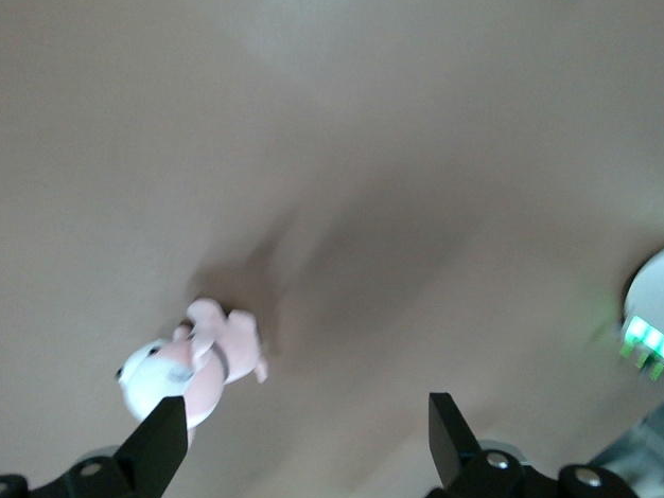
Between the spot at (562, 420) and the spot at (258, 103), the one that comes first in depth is the spot at (258, 103).
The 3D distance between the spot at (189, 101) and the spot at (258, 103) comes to 0.079 m.
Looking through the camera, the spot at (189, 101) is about 0.473 m away.
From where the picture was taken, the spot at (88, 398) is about 0.637 m away.
